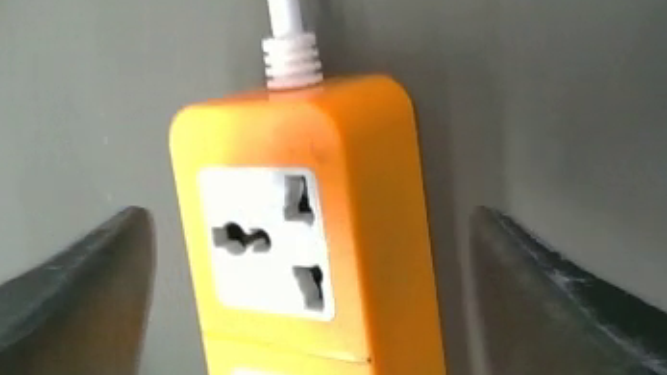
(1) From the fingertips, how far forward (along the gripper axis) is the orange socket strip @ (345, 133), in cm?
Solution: 1.5 cm.
